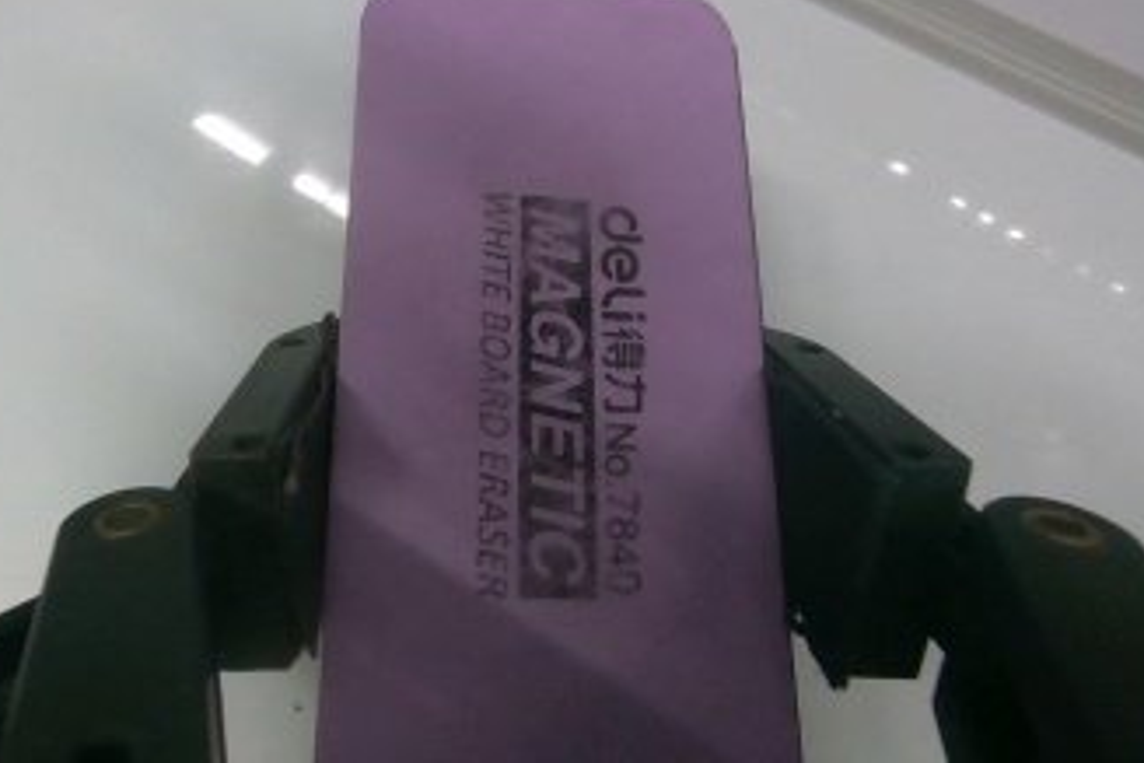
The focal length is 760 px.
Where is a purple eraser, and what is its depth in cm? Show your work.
Pixel: (554, 596)
Endpoints: (341, 369), (760, 369)
Size in pixels = 760 - 341 = 419 px
True size ≈ 4.4 cm
Distance = focal length × true size / size in pixels = 760 × 4.4 / 419 = 8.0 cm
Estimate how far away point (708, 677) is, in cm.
7.2
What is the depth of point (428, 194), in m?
0.082
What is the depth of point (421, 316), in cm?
7.9
